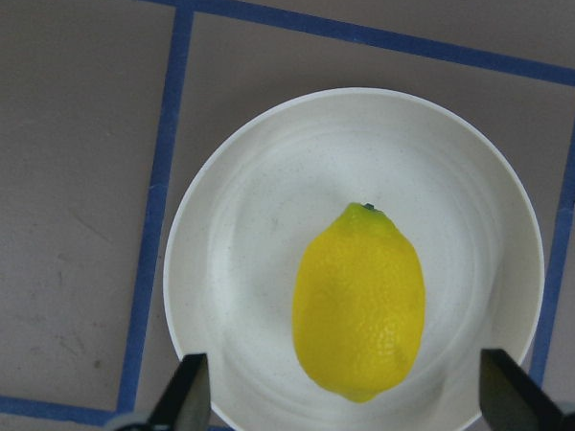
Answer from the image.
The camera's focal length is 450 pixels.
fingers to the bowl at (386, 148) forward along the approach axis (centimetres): 9.8
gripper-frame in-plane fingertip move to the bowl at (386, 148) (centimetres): right by 3.1, then up by 7.8
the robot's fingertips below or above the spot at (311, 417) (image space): above
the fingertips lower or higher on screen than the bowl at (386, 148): lower
